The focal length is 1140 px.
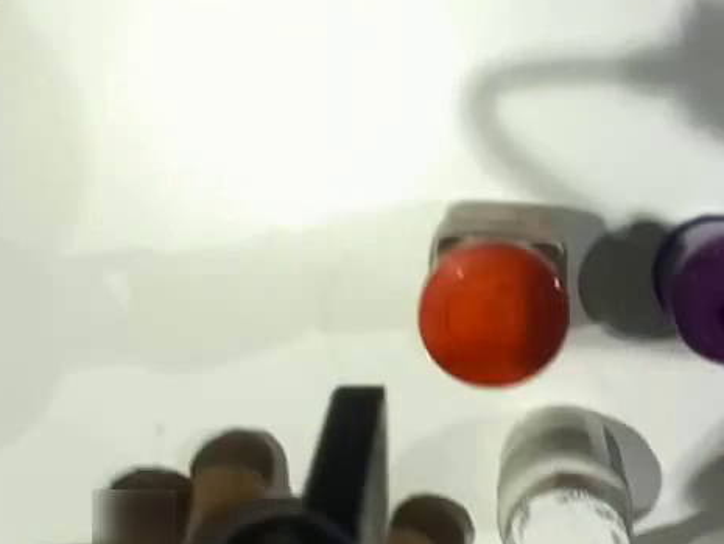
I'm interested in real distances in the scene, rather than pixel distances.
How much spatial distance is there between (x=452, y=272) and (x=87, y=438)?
204 millimetres

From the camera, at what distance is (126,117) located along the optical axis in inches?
17.24

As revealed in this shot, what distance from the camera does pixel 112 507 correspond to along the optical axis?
44.7 cm

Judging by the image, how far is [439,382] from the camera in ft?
1.441

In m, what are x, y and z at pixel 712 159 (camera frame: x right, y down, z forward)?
(0.129, -0.041, 0.410)

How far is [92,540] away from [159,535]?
50 millimetres

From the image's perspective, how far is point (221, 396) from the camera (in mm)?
452

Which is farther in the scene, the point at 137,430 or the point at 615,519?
the point at 137,430

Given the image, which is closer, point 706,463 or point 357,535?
point 357,535

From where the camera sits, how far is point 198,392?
1.487ft

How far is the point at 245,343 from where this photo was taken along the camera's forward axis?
1.468ft

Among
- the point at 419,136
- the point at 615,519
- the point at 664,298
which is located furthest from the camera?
the point at 419,136

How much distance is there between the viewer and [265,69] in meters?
0.427

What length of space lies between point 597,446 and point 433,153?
123 mm

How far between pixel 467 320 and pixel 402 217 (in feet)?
0.378

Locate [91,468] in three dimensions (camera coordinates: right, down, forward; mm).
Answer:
(-106, 78, 465)

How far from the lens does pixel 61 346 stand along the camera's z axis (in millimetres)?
457

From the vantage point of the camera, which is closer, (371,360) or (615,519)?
(615,519)

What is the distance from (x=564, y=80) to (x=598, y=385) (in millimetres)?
117

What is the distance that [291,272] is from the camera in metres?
0.440

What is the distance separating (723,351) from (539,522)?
0.082 meters

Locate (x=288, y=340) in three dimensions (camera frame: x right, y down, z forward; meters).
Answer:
(-0.027, 0.026, 0.445)

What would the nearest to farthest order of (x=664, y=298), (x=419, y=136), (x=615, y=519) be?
(x=615, y=519) → (x=664, y=298) → (x=419, y=136)
